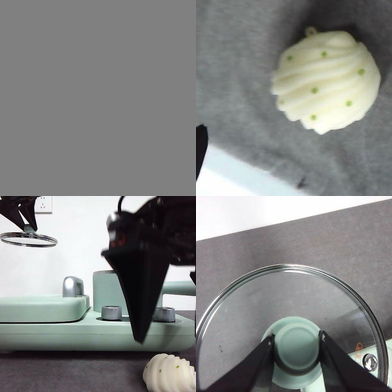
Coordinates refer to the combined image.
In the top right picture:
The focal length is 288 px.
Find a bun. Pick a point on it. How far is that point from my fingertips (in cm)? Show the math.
Where the fingertips would meet: pixel (310, 133), depth ≈ 12.3 cm
Bun: pixel (325, 81), depth ≈ 14.3 cm
Forward = object depth − fingertip depth = 14.3 − 12.3 = 2.0 cm
Right of the fingertips ≈ 0.8 cm
Down from the fingertips ≈ -2.1 cm
Straight-line distance = √(forward² + right² + down²) = √(2.0² + 0.8² + (-2.1)²) = 3.0 cm
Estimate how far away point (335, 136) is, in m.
0.183
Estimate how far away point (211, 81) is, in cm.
18.0
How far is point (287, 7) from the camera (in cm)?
16.5
